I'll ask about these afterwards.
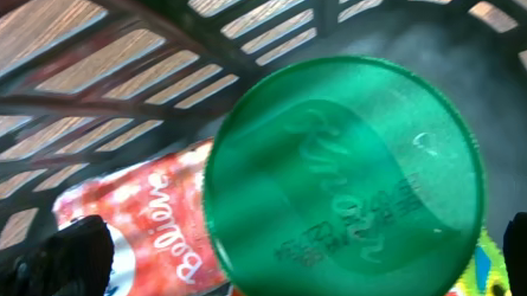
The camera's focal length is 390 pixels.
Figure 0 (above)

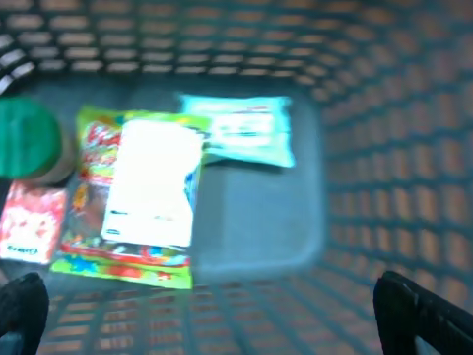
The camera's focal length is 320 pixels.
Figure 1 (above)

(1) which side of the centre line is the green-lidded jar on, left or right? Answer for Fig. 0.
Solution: right
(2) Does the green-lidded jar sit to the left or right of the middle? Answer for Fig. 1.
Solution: left
